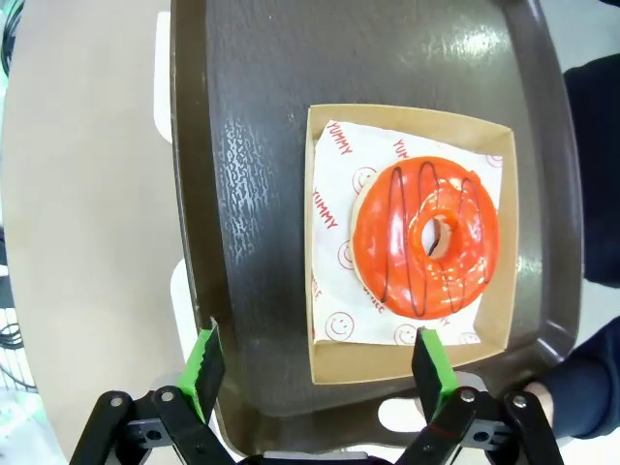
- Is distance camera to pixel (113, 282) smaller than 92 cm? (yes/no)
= Yes.
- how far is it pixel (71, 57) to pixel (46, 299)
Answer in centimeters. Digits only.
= 32.0
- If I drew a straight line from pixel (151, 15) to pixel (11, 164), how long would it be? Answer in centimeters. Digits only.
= 27.2
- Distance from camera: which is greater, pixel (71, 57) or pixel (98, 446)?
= pixel (71, 57)
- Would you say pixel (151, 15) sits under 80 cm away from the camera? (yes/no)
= Yes.
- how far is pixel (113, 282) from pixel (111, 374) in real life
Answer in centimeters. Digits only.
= 12.4
